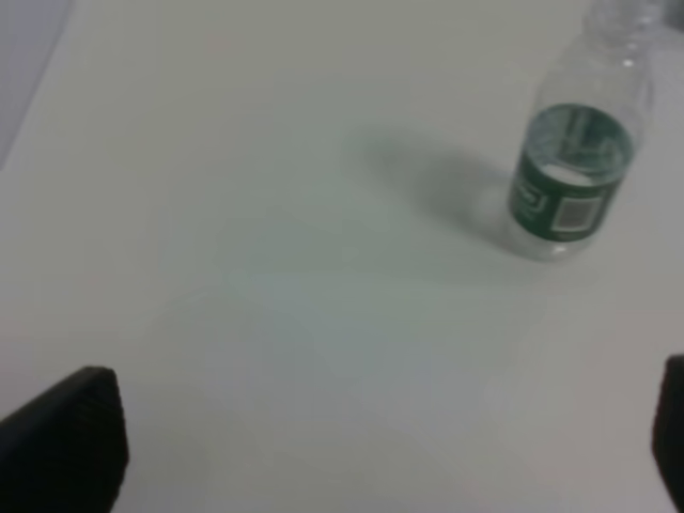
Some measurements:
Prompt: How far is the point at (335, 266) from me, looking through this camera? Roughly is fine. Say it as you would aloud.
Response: Forty-four centimetres.

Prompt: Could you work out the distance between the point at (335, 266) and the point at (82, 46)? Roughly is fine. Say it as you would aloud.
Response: Thirty-four centimetres.

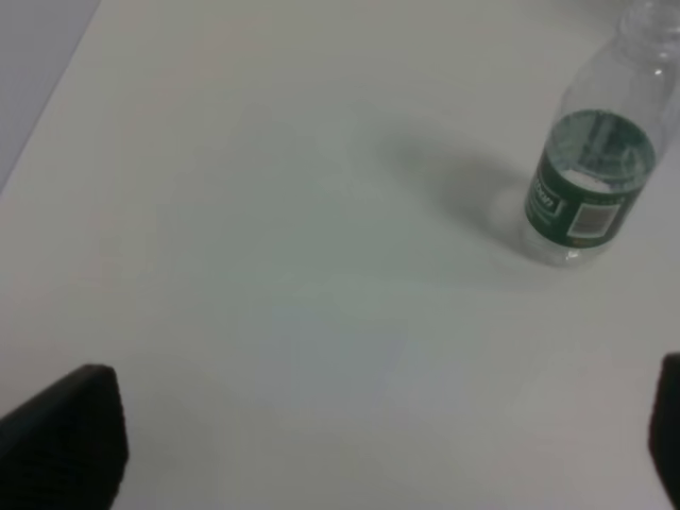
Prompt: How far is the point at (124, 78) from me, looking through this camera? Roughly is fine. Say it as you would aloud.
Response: Fifty-six centimetres.

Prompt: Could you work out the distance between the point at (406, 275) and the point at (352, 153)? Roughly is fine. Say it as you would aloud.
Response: Twelve centimetres.

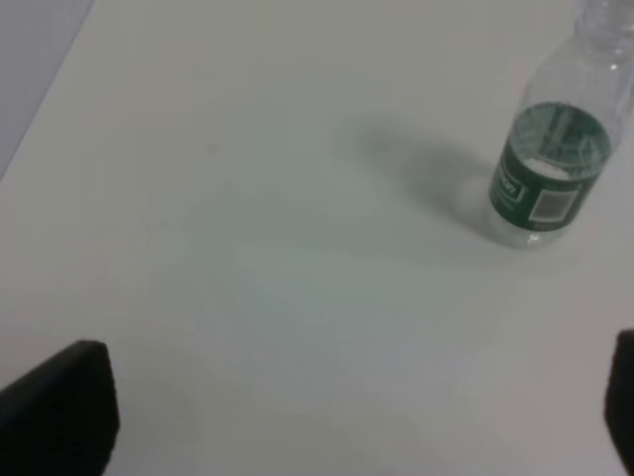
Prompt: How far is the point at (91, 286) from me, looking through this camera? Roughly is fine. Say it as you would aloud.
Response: Forty-three centimetres.

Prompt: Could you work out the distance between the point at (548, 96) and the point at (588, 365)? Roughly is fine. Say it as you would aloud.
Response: Seventeen centimetres.

